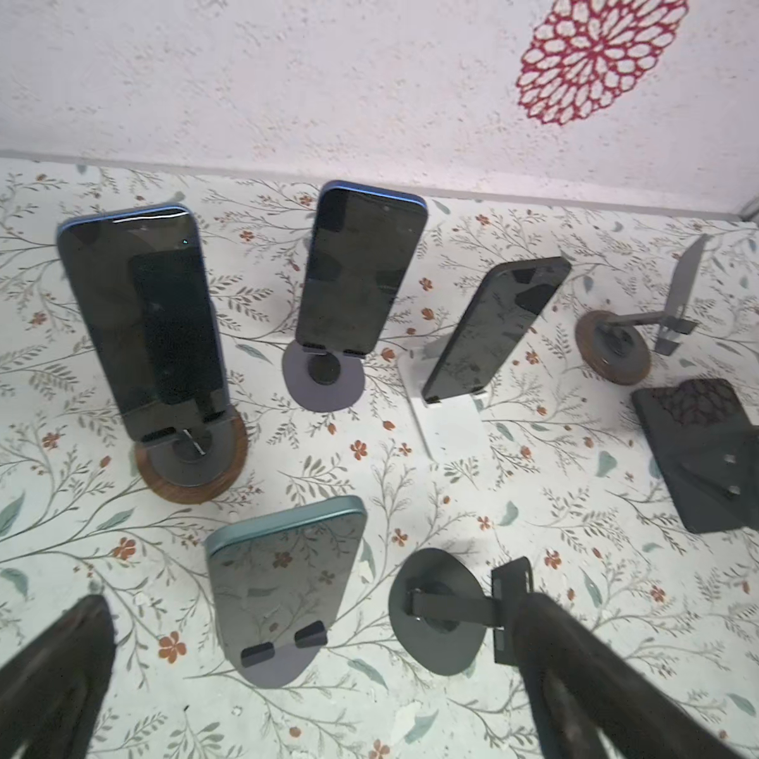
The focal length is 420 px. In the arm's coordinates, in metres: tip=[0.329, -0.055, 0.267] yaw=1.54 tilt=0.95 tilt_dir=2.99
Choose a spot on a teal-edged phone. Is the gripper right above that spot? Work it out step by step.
Teal-edged phone: at (284, 577)
Going straight down, the gripper lands at: (269, 615)
Offset right in the image ≈ 0.005 m
Offset up in the image ≈ 0.016 m
Image right, in the arm's axes = (cos(yaw), sin(yaw)) = (cos(1.54), sin(1.54)) = (0.031, 1.000)
Image up, in the arm's axes = (-sin(yaw), cos(yaw)) = (-1.000, 0.031)
Move = offset right × image right + offset up × image up = 0.005 × (0.031, 1.000) + 0.016 × (-1.000, 0.031) = (-0.016, 0.005) m
Goal = tip + move = (0.329, -0.055) + (-0.016, 0.005) = (0.313, -0.050) m
Distance to move = √((-0.016)² + 0.005²) = 0.017 m
Lined up (within 0.02 m)? 0.017 < 0.02, so yes
